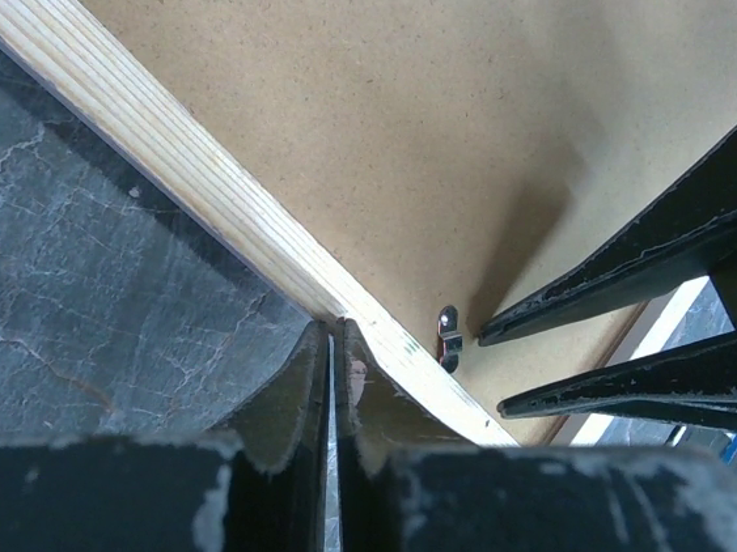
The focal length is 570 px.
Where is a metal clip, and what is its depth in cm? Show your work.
Pixel: (449, 336)
Endpoints: (449, 372), (451, 306)
Apparent size = √((451 − 449)² + (372 − 306)²) = 66 px
Actual size ≈ 2.2 cm
Depth = focal length × actual size ÷ apparent size = 570 × 2.2 ÷ 66 = 19.0 cm
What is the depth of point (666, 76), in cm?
20.9
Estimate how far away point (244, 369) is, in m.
0.162
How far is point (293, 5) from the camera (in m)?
0.133
